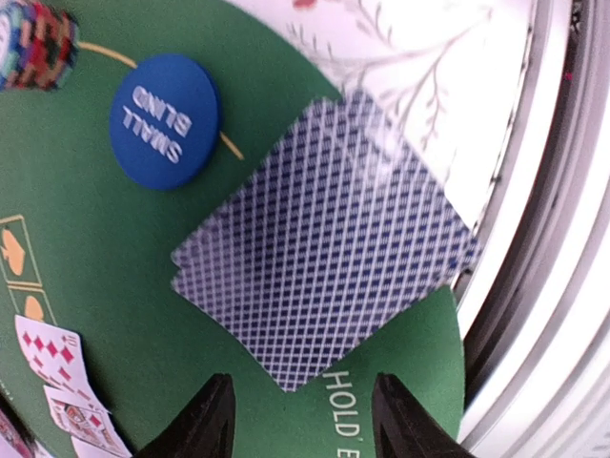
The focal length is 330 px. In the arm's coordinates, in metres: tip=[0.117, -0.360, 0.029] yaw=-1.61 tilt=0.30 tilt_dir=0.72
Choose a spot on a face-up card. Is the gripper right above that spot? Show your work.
Face-up card: pixel (51, 348)
Going straight down, the gripper lands at: (310, 367)
Gap right in the image ≈ -0.164 m
Gap up in the image ≈ -0.037 m, after correcting for the viewing angle (in raw pixels, the point is above the landing spot)
Image right, in the arm's axes = (cos(yaw), sin(yaw)) = (cos(-1.61), sin(-1.61)) = (-0.039, -0.999)
Image up, in the arm's axes = (-sin(yaw), cos(yaw)) = (0.999, -0.039)
Move = gap right × image right + gap up × image up = -0.164 × (-0.039, -0.999) + (-0.037) × (0.999, -0.039) = (-0.031, 0.165) m
Goal = tip + move = (0.117, -0.360) + (-0.031, 0.165) = (0.086, -0.195) m
Length of the move = √((-0.031)² + 0.165²) = 0.168 m
Lined up (within 0.02 m)? 0.168 ≥ 0.02, so no
